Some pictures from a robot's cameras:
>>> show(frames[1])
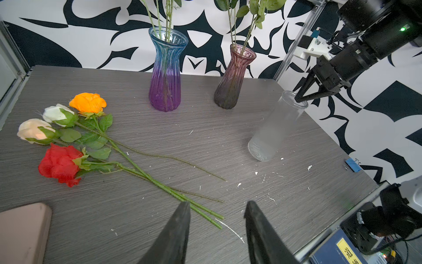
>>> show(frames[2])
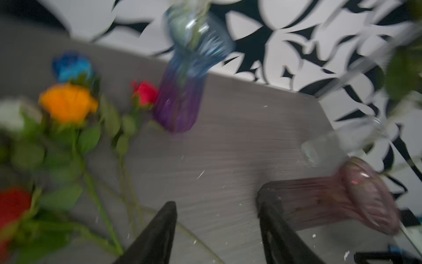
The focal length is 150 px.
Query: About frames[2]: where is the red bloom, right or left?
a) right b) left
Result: b
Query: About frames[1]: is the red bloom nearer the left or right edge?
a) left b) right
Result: a
